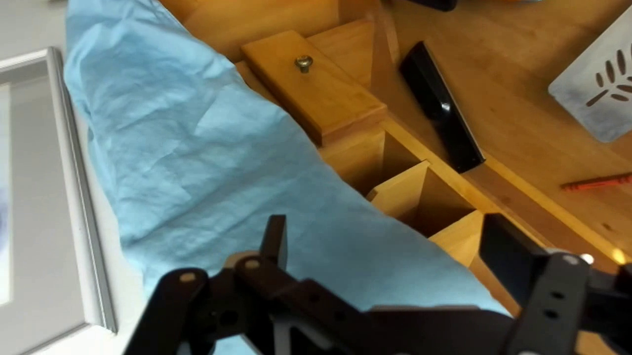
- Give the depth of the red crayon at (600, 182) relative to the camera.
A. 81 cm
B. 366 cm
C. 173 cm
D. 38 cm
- D
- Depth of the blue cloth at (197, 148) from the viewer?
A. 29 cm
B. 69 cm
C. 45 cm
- A
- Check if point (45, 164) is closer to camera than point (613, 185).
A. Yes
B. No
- B
